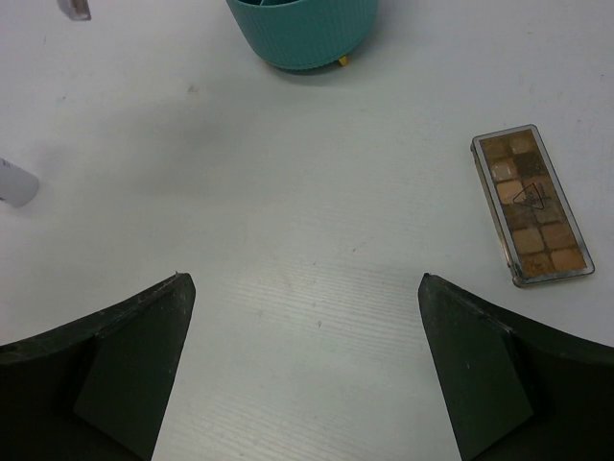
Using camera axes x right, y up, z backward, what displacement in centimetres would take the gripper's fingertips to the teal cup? (-0.8, 19.6, -19.0)
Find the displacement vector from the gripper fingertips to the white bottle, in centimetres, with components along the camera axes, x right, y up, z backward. (-32.2, 7.3, -27.2)
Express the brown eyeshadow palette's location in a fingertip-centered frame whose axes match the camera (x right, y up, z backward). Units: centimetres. (17.9, 1.6, -13.3)
